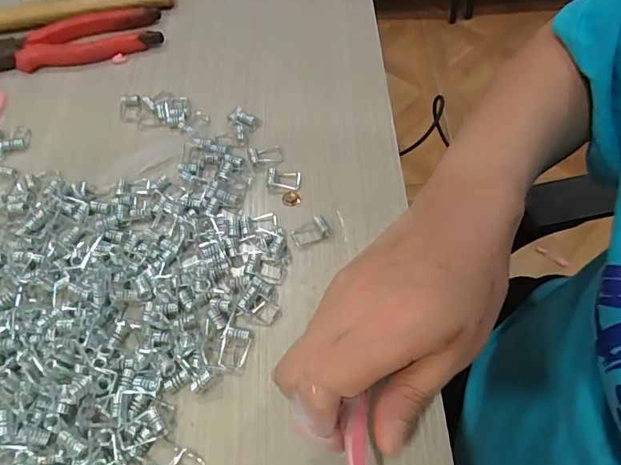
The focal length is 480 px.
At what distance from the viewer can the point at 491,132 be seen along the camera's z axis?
27.6 cm

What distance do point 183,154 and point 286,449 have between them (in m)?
0.202

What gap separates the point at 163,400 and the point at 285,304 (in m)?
0.080

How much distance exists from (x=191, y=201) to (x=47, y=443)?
152mm

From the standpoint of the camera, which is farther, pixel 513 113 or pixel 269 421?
pixel 513 113

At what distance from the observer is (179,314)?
0.265 m

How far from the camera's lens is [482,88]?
1.375 m

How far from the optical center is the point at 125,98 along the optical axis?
0.359 m

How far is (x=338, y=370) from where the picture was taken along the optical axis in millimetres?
185

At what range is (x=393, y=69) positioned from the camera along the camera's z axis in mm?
1420

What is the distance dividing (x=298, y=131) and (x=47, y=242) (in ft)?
0.588

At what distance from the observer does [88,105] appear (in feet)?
1.184

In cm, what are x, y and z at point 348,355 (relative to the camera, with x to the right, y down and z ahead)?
(1.5, 4.8, 18.7)

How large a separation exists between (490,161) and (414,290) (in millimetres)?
97

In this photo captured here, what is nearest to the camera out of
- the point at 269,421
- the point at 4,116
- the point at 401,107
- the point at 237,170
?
the point at 269,421

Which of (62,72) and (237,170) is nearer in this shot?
(237,170)

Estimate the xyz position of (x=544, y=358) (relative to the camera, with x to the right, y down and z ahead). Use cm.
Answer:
(16.2, 8.7, 32.8)

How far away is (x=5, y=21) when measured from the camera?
413mm

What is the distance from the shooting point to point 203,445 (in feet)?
0.761

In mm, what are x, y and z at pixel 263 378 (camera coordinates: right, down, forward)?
(-24, 76, 247)

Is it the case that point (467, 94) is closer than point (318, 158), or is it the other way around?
point (318, 158)

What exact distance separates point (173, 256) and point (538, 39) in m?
0.278

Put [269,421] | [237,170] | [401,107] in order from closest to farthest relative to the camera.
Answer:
[269,421] < [237,170] < [401,107]
